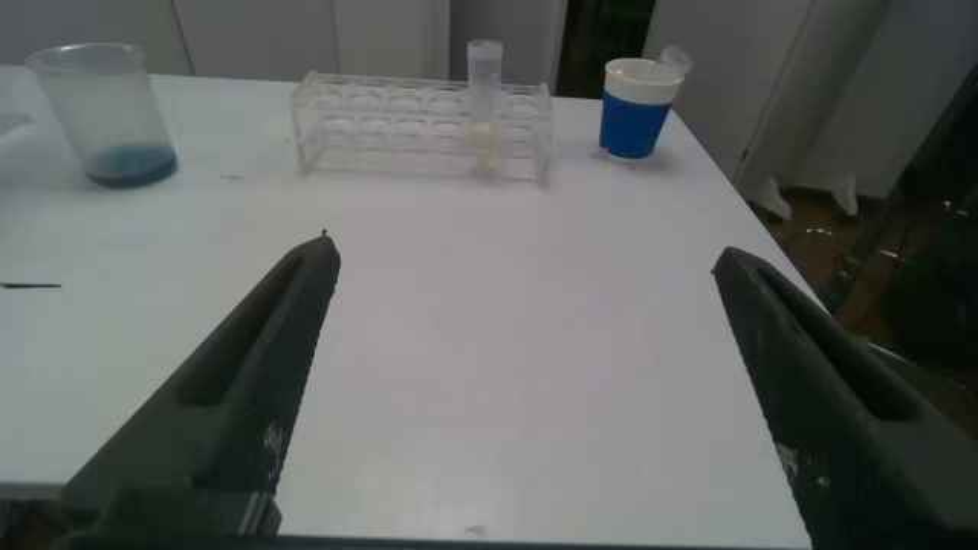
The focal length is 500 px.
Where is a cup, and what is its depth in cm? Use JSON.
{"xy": [93, 77], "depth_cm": 37.9}
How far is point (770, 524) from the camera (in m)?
0.25
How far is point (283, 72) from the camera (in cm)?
135.4
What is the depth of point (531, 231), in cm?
42.7
